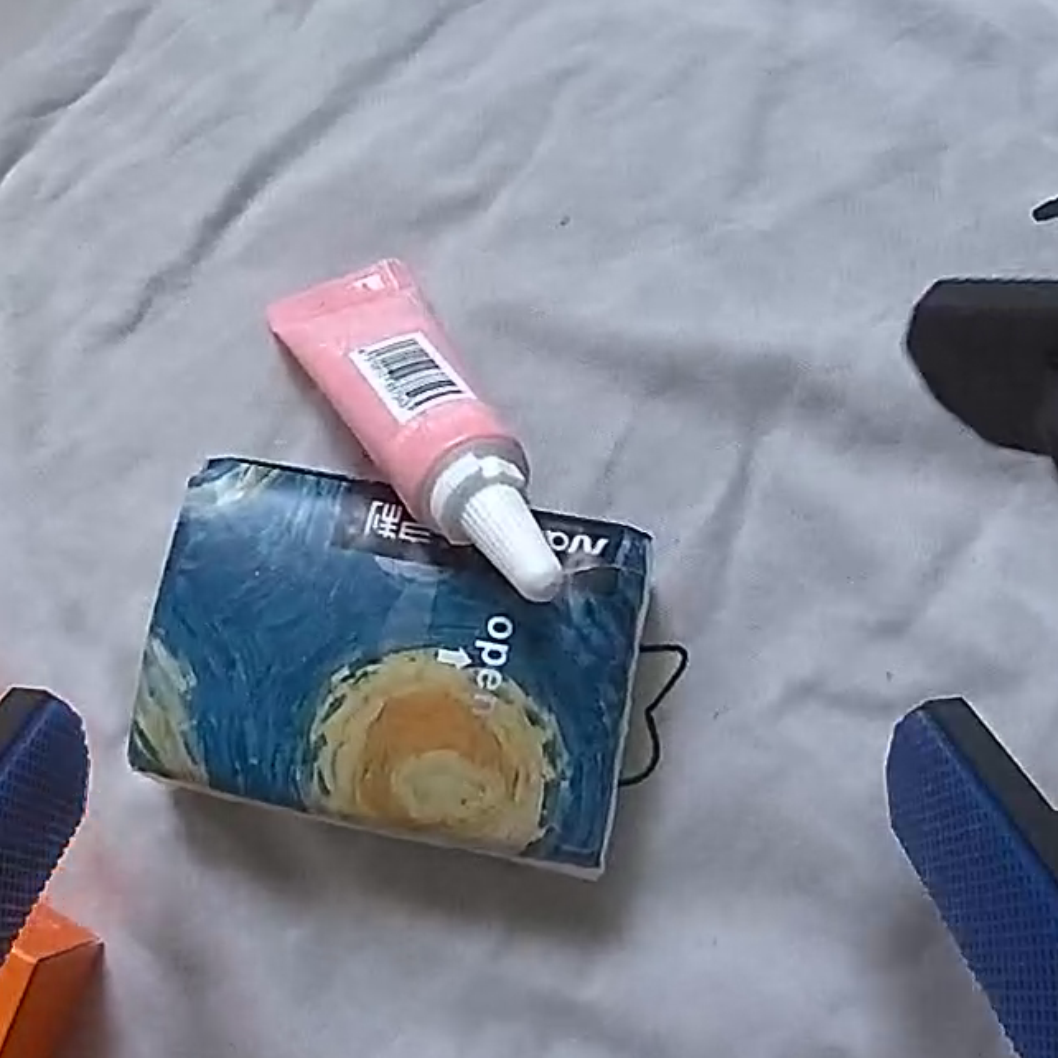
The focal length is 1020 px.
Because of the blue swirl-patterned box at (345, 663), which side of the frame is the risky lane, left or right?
Left
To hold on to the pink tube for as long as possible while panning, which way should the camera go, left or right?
Left
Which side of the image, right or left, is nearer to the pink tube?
Left
